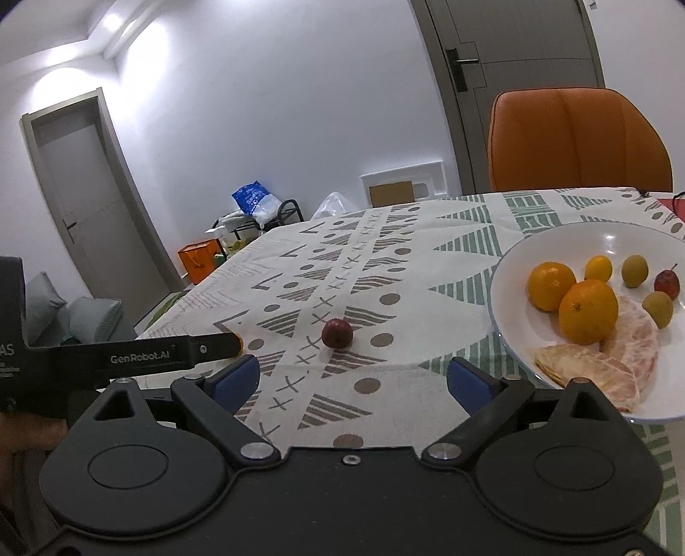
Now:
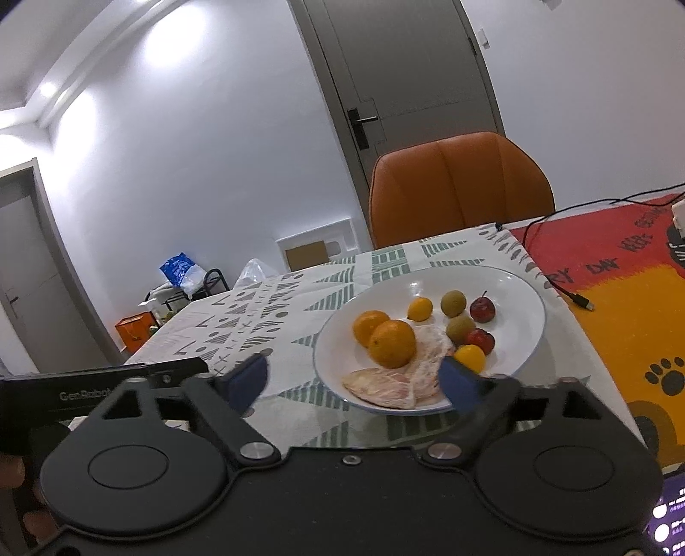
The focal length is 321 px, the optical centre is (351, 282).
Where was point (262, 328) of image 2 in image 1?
[379, 265]
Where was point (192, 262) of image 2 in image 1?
[266, 191]
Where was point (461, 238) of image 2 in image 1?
[604, 196]
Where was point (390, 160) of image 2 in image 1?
[510, 98]
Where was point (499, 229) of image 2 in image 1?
[644, 195]
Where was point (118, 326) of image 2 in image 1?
[181, 252]
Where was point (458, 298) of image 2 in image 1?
[644, 266]
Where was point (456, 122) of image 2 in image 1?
[559, 79]
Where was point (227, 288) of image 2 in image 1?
[303, 219]
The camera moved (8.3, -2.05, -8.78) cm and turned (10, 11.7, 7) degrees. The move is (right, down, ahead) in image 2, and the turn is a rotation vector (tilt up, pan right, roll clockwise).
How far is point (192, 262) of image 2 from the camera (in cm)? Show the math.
Same point in image 1: (266, 191)
Lens distortion: too large to triangulate
Depth ~ 197.5 cm
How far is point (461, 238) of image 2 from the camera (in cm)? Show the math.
Same point in image 1: (604, 196)
Lens distortion: too large to triangulate
Depth ~ 50.1 cm
